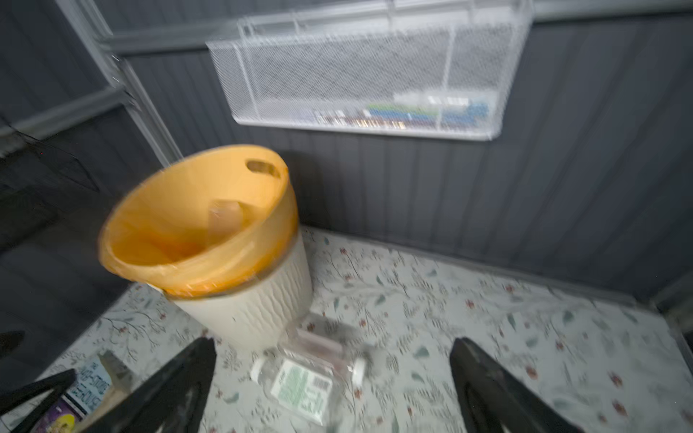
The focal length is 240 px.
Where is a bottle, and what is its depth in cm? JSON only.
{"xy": [297, 385], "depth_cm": 39.8}
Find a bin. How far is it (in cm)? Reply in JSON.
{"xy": [236, 278], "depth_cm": 31.4}
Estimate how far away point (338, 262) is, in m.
0.611
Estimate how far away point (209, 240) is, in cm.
47.9
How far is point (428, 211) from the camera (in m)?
0.536
